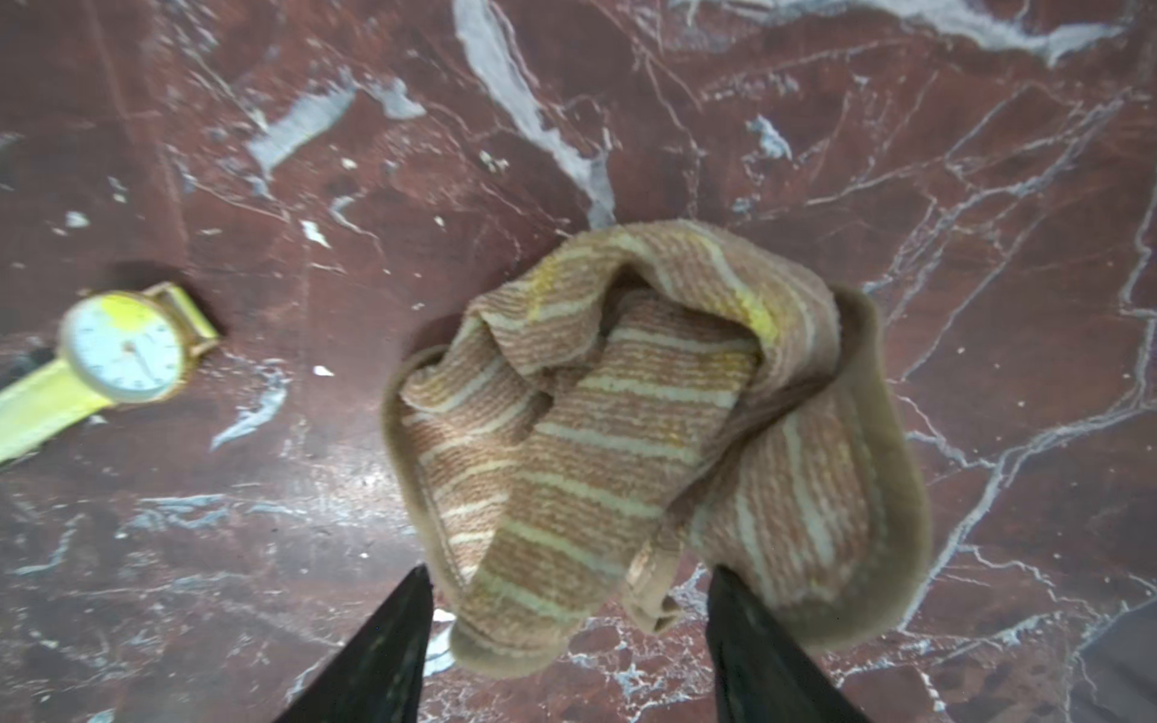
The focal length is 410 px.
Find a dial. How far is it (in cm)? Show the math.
Location: (122, 340)
Opposite edges: (95, 382), (156, 309)
Size in pixels = sqrt((156 - 95)**2 + (382 - 309)**2) = 95 px
True size ~ 2.8 cm
Depth = focal length * true size / size in pixels = 410 * 2.8 / 95 = 12.1 cm
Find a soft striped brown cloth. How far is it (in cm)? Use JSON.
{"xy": [648, 408], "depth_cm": 9.6}
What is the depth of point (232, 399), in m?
0.133
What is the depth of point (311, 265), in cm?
12.3
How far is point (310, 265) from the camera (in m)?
0.123
